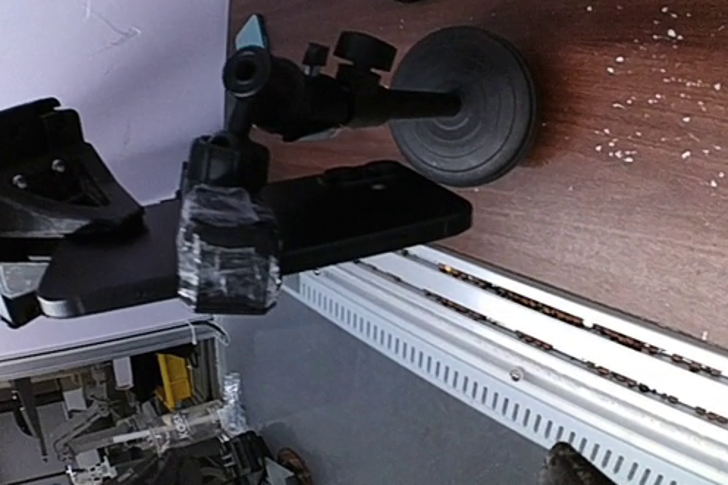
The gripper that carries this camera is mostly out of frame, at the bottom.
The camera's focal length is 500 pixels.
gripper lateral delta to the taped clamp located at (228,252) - left by 0.036 m
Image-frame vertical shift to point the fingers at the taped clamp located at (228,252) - up
